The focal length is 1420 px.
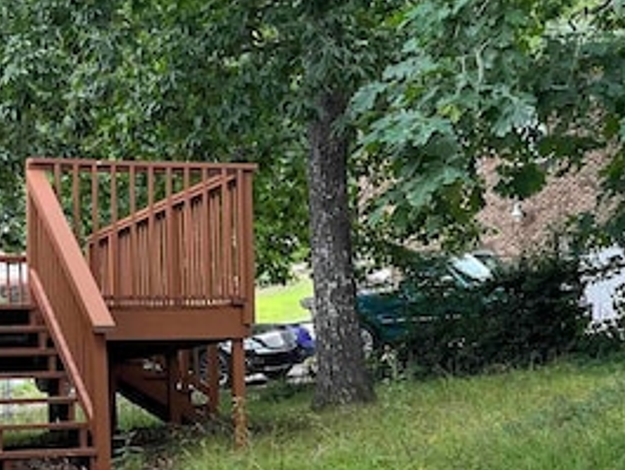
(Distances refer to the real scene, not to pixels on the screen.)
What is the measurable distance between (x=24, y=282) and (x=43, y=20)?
2.38 m

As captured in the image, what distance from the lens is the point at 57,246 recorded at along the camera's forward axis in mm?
10223

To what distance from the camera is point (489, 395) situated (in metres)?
11.9

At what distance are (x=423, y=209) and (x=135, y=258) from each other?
194 inches

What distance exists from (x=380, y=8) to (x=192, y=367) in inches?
138

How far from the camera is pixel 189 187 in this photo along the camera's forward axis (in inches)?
433

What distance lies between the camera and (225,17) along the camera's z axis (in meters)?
12.0

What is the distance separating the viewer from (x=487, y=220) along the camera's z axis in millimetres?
25582

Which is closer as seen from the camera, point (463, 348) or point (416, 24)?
point (416, 24)

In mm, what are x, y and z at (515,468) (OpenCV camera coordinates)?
(1037, 1194, 7204)

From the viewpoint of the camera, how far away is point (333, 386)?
13062 millimetres

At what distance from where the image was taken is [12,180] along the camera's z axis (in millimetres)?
16170

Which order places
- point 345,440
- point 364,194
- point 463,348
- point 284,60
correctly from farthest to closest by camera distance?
point 364,194
point 463,348
point 284,60
point 345,440

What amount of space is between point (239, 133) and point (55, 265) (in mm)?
2673

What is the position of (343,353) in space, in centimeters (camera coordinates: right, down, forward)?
(28, 108, 1303)

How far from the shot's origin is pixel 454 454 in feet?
27.0

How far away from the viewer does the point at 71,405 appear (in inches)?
381

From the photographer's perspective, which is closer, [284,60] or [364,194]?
[284,60]

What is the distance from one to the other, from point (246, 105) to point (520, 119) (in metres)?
6.44

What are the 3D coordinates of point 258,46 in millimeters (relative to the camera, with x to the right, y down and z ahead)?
(-463, -1616, 12308)

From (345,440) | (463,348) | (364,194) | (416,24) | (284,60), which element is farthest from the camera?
(364,194)

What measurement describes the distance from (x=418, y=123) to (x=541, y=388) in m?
6.56
